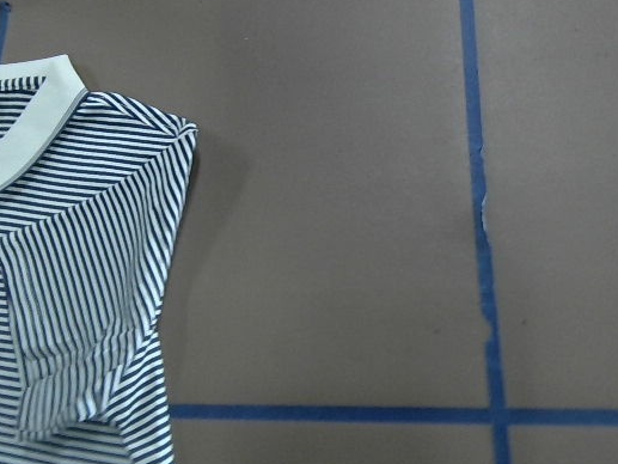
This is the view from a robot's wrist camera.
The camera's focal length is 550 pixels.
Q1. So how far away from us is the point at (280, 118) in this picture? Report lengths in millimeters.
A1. 418

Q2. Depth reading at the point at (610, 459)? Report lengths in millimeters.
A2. 326

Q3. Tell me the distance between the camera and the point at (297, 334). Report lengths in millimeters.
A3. 378

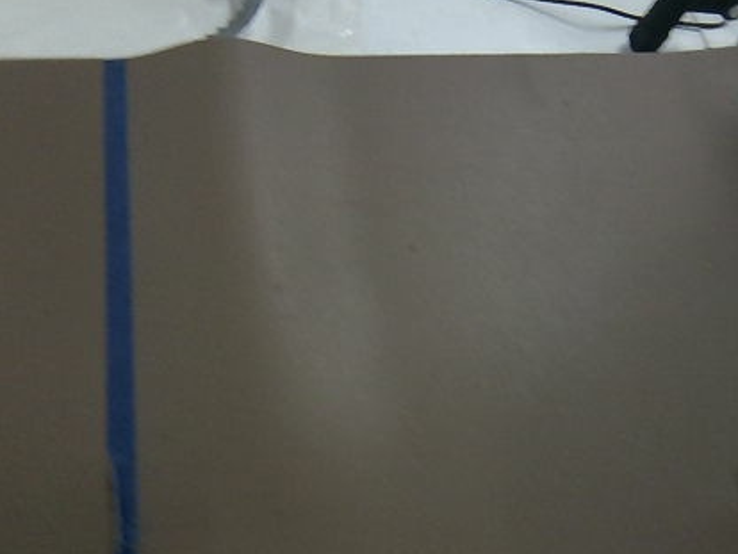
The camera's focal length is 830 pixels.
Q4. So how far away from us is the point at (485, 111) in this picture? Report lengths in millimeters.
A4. 413

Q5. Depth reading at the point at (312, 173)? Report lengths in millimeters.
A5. 378

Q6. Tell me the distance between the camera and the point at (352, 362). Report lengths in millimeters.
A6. 331

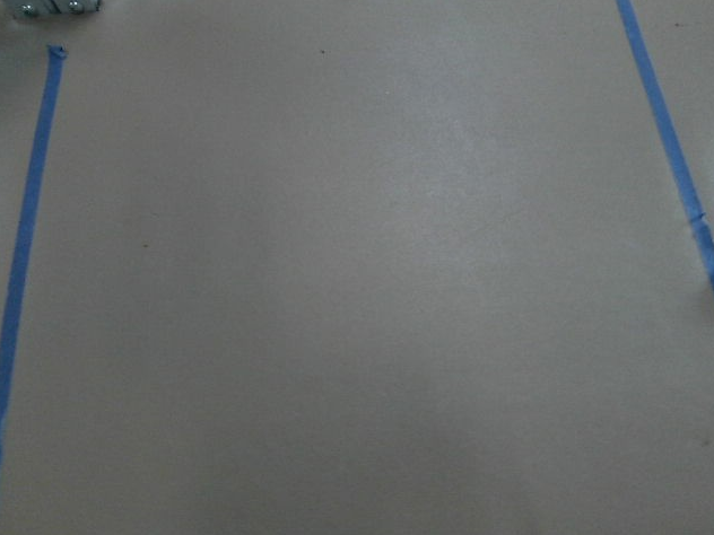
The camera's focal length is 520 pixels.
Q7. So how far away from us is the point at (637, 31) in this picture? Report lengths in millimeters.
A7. 361

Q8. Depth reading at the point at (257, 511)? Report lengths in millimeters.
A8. 257

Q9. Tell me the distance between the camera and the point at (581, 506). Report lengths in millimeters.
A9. 253

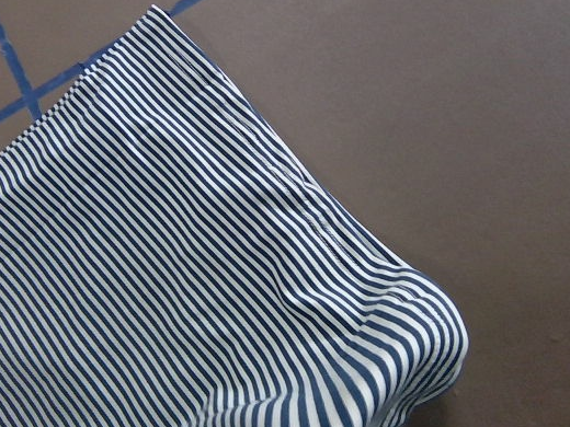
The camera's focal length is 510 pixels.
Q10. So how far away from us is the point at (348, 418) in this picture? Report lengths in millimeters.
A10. 245

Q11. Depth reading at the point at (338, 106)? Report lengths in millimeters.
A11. 359

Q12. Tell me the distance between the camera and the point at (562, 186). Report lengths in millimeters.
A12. 325

